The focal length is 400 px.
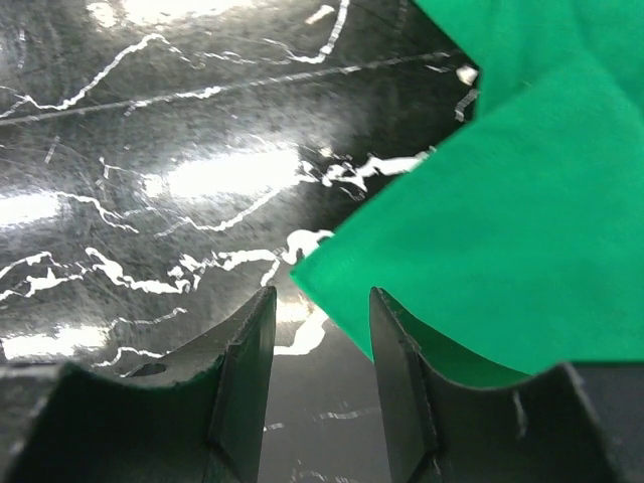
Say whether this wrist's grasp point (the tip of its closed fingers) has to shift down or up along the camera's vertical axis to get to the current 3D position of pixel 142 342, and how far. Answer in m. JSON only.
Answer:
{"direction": "down", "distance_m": 0.032}

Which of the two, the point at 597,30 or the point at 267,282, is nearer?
the point at 597,30

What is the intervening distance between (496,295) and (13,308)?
0.810ft

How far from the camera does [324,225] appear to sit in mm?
184

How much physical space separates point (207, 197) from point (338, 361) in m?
0.105

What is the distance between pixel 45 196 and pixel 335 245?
0.143 metres

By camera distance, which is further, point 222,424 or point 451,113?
point 451,113

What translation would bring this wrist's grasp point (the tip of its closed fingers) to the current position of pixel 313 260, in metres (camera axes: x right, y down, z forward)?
(-0.004, -0.013, 0.037)

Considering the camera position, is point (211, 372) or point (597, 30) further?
point (597, 30)

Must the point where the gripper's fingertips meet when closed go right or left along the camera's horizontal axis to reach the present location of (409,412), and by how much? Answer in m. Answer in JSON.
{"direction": "right", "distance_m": 0.019}

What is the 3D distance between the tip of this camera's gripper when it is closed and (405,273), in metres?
0.051

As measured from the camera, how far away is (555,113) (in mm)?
156

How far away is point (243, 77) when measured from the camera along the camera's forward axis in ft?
0.550

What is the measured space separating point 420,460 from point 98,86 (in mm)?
190

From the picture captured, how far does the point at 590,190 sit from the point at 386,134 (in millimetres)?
87

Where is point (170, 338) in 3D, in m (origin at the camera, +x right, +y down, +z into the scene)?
(-0.082, 0.049, 0.208)

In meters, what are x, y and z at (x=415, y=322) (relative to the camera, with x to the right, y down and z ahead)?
(0.024, 0.021, 0.107)

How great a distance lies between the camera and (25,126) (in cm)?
18.0

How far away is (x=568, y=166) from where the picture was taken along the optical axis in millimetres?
160

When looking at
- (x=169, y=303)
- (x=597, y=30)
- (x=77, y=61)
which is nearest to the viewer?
(x=597, y=30)

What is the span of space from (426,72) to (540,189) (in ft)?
0.224

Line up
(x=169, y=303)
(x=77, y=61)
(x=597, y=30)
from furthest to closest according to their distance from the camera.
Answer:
1. (x=169, y=303)
2. (x=77, y=61)
3. (x=597, y=30)

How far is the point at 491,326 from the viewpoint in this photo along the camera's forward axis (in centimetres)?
18.3

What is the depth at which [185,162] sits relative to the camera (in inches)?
7.08

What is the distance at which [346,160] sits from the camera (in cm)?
17.5

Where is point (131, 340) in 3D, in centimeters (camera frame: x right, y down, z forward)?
(-10.4, 5.1, 21.0)

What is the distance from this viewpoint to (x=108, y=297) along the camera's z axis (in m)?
0.203
